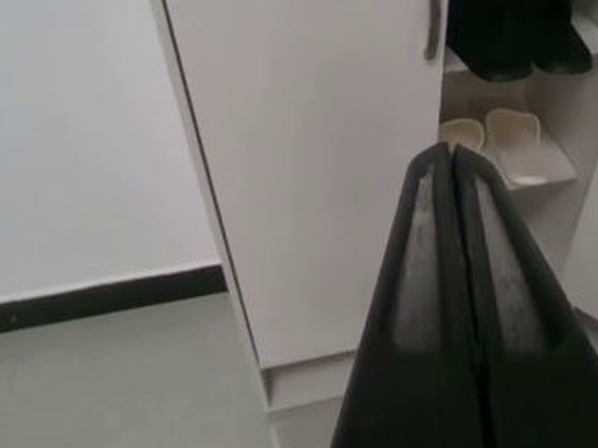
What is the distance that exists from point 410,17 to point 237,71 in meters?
0.17

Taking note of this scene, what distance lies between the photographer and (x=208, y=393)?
1108 mm

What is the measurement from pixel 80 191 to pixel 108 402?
0.36m

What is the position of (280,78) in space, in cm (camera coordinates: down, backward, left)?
(-13.9, -58.5, 1.7)

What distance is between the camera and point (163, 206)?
1.08m

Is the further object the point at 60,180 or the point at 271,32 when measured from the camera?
the point at 60,180

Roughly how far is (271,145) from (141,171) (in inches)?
17.26

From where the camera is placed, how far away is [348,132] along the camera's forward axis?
0.65 meters

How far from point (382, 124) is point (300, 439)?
1.995 feet

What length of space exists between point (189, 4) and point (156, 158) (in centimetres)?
50.7

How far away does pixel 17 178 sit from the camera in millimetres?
1002

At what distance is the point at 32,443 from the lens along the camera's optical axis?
1.08m

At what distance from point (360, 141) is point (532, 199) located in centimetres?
50.6

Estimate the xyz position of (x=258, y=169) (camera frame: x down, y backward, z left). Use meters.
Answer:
(-0.058, -0.658, 0.042)

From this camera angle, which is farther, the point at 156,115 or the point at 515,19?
the point at 156,115

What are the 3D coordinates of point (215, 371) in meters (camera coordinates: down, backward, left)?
(0.259, -1.133, 0.143)

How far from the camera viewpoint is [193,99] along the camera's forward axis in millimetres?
585

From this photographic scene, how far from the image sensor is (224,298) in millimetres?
1232

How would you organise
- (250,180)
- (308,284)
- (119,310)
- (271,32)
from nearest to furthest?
(271,32) < (250,180) < (308,284) < (119,310)

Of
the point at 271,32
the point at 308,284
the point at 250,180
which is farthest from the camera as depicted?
the point at 308,284

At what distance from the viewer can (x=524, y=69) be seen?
661 mm

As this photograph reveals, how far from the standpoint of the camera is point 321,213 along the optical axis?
72.5 centimetres
